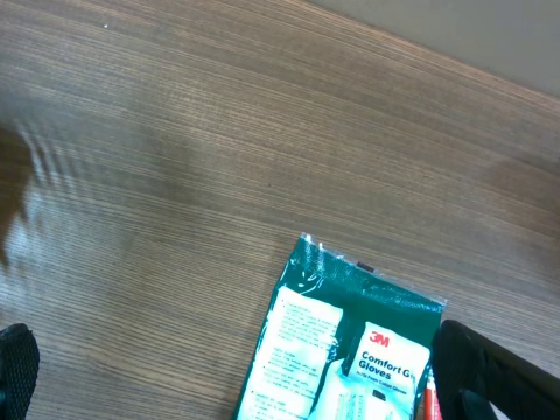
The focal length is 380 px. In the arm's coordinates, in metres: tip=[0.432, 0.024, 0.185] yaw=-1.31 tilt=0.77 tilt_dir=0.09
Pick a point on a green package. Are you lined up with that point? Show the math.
Green package: at (340, 363)
Where the gripper would land if lowered straight down: (189, 333)
Error right in the picture ≈ 0.111 m
Error up in the picture ≈ -0.020 m
Picture right, in the arm's axes = (cos(yaw), sin(yaw)) = (cos(-1.31), sin(-1.31)) = (0.258, -0.966)
Picture up, in the arm's axes = (-sin(yaw), cos(yaw)) = (0.966, 0.258)
Move = error right × picture right + error up × picture up = 0.111 × (0.258, -0.966) + (-0.020) × (0.966, 0.258) = (0.009, -0.112) m
Target = tip + move = (0.432, 0.024) + (0.009, -0.112) = (0.441, -0.088) m
Distance to move = √(0.009² + (-0.112)²) = 0.112 m
Lined up (within 0.02 m)? 0.112 ≥ 0.02, so no
